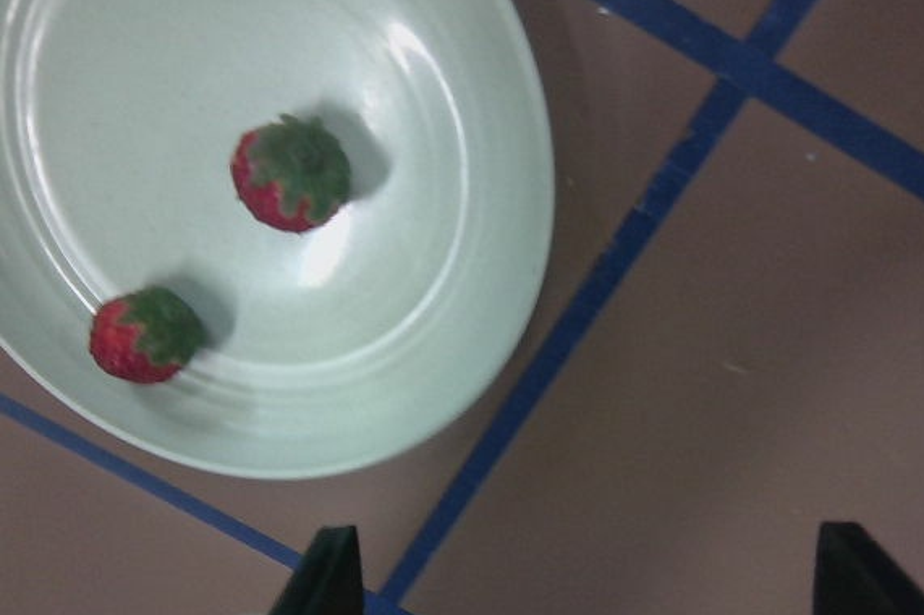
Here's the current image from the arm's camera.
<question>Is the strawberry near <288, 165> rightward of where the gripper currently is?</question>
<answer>No.</answer>
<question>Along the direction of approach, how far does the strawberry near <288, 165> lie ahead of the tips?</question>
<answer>2.4 in.</answer>
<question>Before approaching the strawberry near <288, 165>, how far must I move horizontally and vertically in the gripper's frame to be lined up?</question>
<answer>Left: 3.1 in and up: 3.1 in.</answer>
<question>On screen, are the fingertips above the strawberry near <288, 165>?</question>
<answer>No.</answer>
